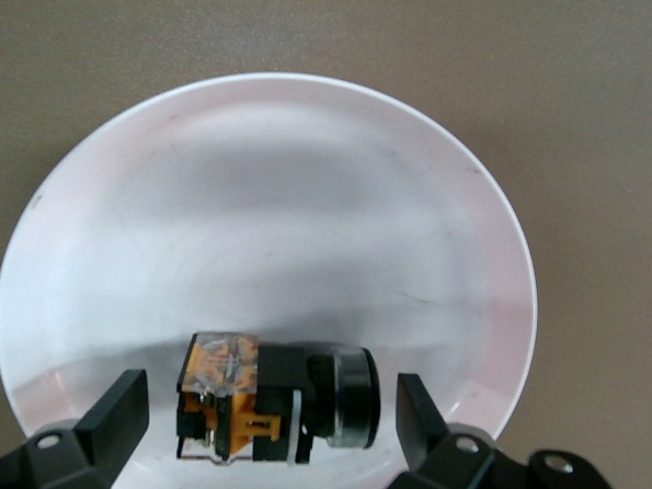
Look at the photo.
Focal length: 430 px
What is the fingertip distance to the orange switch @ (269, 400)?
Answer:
~0.030 m.
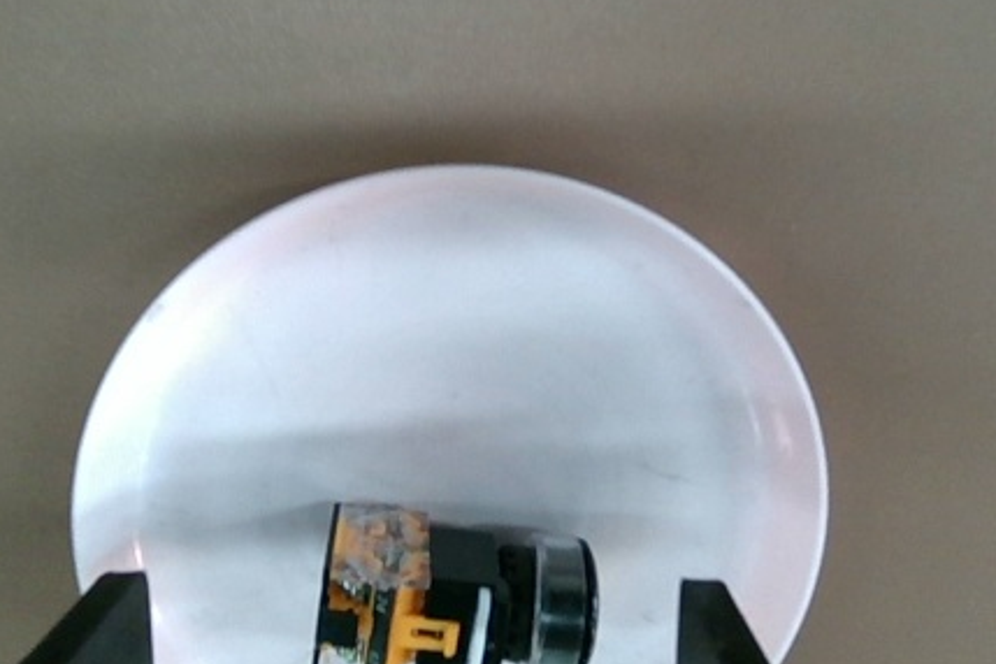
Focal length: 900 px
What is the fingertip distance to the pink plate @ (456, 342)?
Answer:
~0.076 m.
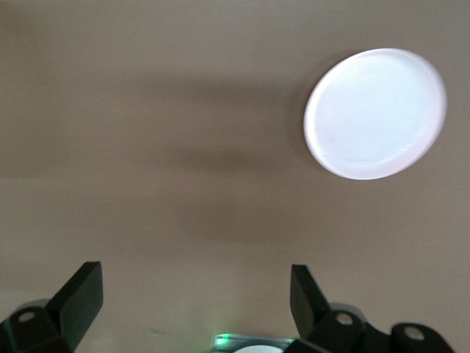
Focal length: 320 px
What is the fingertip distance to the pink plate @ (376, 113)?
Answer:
~0.392 m.
